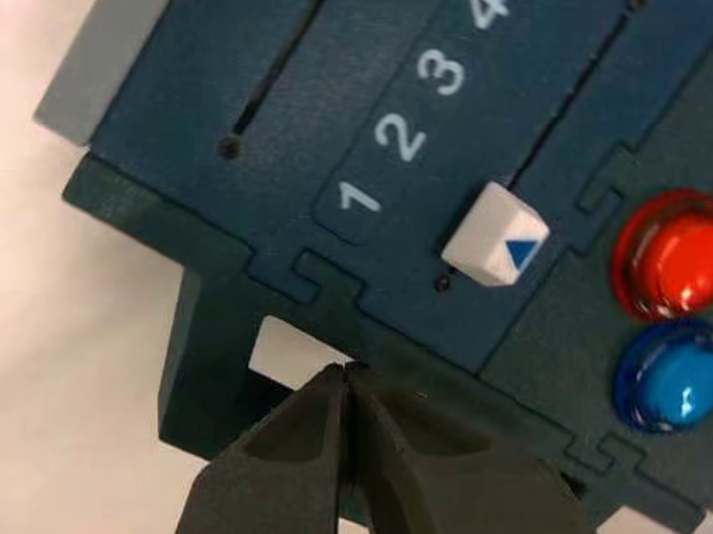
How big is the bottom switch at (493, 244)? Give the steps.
True size ≈ 1.8 cm
Edge pixels: (472, 277), (522, 202)
Size in the image = √((522 − 472)² + (277 − 202)²) = 90 px
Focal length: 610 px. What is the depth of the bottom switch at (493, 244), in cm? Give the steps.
Depth = focal length × true size ÷ size in the image = 610 × 1.8 ÷ 90 = 12.2 cm
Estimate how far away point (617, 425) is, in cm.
15.4
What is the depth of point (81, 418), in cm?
21.2
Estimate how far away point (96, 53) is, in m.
0.11
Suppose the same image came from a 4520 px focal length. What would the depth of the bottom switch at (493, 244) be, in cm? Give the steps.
Depth = focal length × true size ÷ size in the image = 4520 × 1.8 ÷ 90 = 90.4 cm
